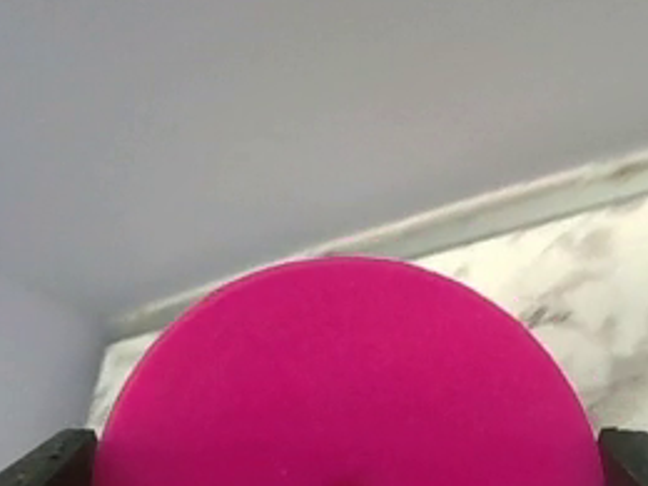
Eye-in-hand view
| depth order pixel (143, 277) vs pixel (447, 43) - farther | pixel (143, 277) |
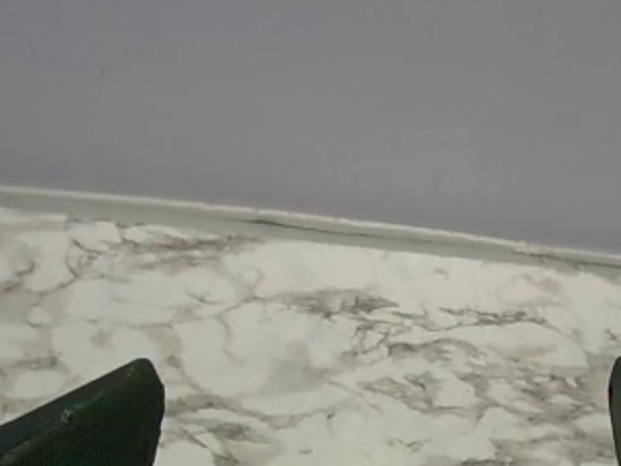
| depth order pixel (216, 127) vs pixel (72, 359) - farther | pixel (216, 127) |
